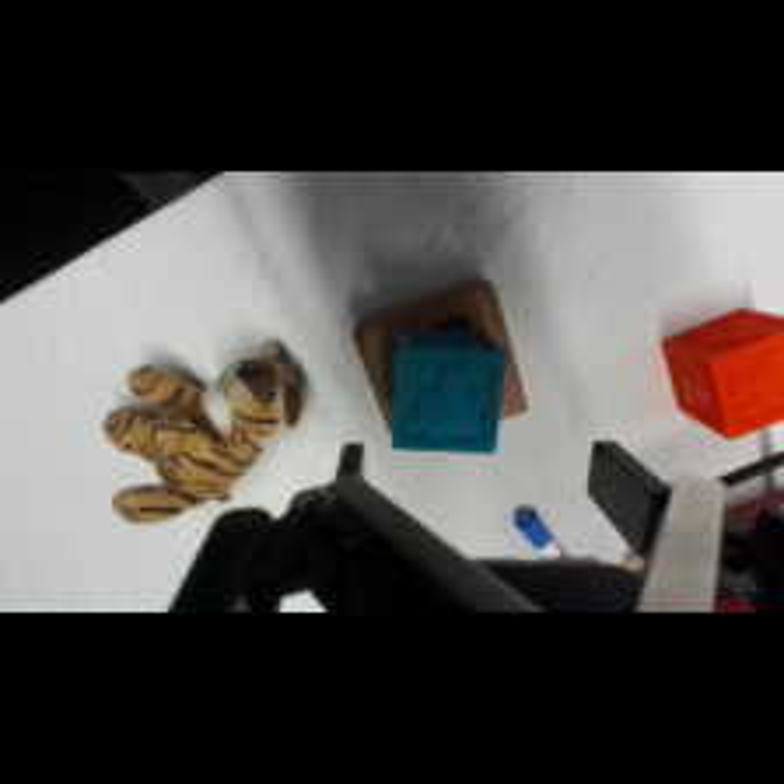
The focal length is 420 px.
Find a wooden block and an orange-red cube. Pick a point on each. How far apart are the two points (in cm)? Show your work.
Wooden block: at (512, 390), depth: about 26.6 cm
Orange-red cube: at (733, 369), depth: about 24.8 cm
Gap across the image: about 12.4 cm
Depth gap = 26.6 - 24.8 = 1.8 cm
Straight-line distance = sqrt(gap across the image^2 + depth gap^2) = sqrt(12.4^2 + 1.8^2) = 12.5 cm
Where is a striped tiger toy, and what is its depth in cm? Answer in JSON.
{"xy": [197, 435], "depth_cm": 26.1}
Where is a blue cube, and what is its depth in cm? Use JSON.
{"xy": [449, 393], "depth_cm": 21.6}
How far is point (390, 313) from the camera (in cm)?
25.7
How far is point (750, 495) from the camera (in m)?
0.324
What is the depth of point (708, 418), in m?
0.271
